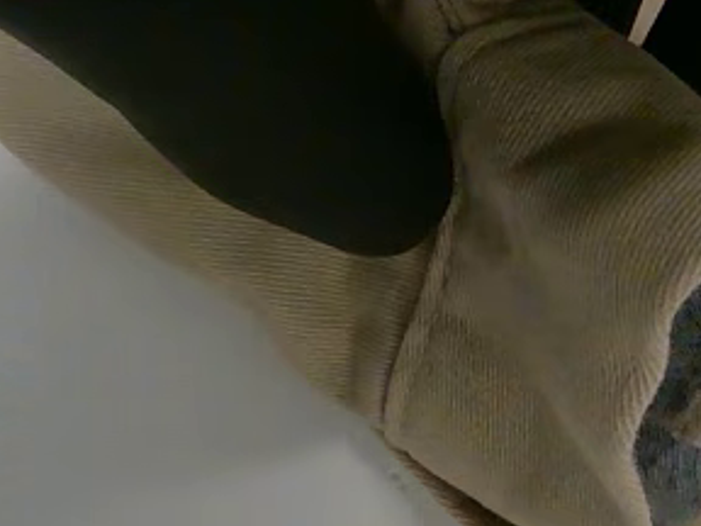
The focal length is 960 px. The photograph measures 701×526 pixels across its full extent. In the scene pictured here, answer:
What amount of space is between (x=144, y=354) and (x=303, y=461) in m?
0.025

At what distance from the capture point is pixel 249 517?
12.3 centimetres

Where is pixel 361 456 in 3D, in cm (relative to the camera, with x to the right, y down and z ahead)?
(0.2, 2.6, 13.1)

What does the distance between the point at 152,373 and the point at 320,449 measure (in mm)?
24

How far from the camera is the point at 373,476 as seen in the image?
13.1 cm

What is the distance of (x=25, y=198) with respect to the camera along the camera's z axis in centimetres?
12.9

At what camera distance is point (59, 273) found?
0.415 feet

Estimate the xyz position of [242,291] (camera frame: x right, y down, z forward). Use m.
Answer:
(-0.014, 0.004, 0.130)

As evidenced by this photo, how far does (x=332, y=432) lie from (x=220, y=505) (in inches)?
0.71

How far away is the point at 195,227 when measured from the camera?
0.130 m

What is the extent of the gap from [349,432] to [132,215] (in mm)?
40

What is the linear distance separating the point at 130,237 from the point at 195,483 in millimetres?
33

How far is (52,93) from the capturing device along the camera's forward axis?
129 millimetres

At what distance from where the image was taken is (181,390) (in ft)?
0.414

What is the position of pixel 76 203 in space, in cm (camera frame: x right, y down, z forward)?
(-3.5, -0.8, 13.0)

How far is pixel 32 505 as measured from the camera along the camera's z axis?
0.115 metres

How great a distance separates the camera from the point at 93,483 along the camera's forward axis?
0.388 feet
